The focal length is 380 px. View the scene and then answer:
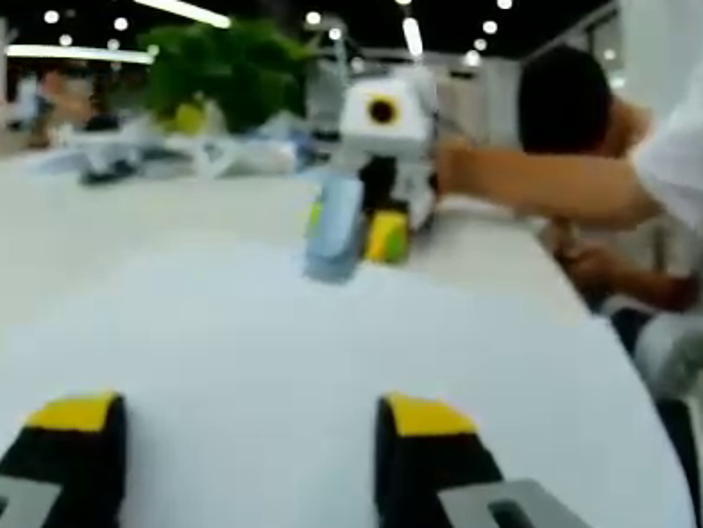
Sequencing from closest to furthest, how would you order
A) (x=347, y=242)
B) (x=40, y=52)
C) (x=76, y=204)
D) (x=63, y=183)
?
(x=347, y=242) < (x=76, y=204) < (x=63, y=183) < (x=40, y=52)

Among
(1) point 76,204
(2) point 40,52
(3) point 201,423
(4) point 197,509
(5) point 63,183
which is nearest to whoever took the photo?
(4) point 197,509

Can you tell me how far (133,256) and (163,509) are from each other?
0.197 meters

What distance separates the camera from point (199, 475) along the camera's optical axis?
95mm

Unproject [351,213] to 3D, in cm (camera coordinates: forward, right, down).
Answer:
(22.3, 0.0, -2.9)

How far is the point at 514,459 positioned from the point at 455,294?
0.130 m

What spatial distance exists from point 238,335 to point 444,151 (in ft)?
0.956

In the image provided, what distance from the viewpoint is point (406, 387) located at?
0.148 metres

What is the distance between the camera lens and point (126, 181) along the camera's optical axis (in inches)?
17.93

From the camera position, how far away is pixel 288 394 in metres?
0.137

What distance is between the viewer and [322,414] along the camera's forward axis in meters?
0.129

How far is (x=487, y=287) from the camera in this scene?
0.245 meters

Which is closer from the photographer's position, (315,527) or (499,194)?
(315,527)

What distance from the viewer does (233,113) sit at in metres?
0.545

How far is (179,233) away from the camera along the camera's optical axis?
0.285m

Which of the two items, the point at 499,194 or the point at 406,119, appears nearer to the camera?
the point at 406,119

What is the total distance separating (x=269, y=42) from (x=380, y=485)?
62.8 cm

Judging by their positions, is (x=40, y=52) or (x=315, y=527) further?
(x=40, y=52)

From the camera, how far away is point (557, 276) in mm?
271

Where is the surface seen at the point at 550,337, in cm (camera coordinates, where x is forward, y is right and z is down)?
(18.9, 11.2, 4.2)

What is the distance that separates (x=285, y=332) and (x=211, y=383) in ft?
0.162

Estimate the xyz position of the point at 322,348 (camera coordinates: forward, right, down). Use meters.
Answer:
(0.168, -0.012, 0.038)
